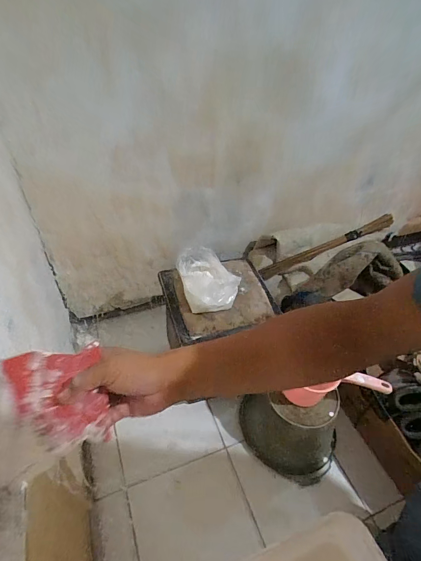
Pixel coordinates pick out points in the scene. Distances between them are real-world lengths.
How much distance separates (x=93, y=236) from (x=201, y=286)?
43.7cm

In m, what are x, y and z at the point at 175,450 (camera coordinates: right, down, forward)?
(-0.101, 0.497, 0.951)

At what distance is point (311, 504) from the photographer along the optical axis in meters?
0.883

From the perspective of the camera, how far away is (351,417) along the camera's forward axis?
0.900 m

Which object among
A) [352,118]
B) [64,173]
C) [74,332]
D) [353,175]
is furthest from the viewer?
[353,175]

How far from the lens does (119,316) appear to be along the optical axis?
1267 mm

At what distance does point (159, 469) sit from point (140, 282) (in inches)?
24.43

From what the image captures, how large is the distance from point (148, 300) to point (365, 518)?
3.129ft

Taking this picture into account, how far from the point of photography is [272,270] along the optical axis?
119.3 cm

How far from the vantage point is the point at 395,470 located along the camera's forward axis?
828 mm

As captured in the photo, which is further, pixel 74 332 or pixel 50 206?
pixel 74 332

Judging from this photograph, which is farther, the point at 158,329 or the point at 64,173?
the point at 158,329

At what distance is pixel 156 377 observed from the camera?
35.3 centimetres

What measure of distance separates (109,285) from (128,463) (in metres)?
0.572

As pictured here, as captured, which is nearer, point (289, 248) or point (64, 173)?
point (64, 173)

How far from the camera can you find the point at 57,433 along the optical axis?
0.325 meters

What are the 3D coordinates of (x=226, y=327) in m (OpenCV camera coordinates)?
(0.040, 0.118, 0.824)

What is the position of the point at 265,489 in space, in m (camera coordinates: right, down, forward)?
(0.154, 0.586, 0.915)

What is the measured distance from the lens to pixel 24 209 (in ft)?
2.908

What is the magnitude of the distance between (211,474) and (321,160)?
3.624 feet

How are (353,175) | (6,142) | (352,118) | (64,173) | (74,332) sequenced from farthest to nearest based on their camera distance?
1. (353,175)
2. (74,332)
3. (352,118)
4. (64,173)
5. (6,142)

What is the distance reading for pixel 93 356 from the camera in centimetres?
35.9

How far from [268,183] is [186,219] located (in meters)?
0.329
